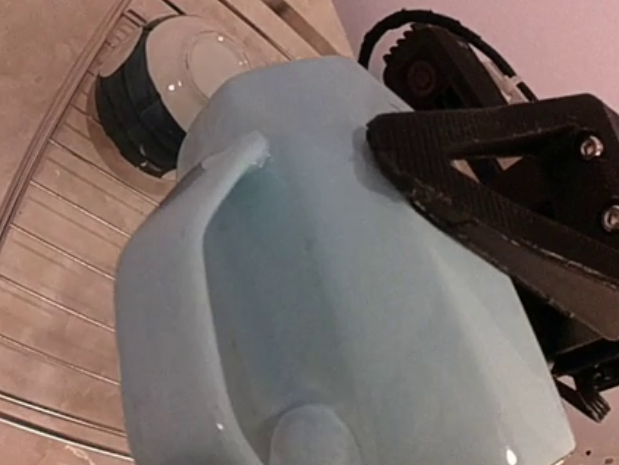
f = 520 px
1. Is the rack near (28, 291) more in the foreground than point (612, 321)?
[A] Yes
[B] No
[B] No
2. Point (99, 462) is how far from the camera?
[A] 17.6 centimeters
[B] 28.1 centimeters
[B] 28.1 centimeters
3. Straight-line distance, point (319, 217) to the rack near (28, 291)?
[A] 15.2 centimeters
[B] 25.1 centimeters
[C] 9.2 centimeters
[B] 25.1 centimeters
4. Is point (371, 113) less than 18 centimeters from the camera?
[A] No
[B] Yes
[B] Yes
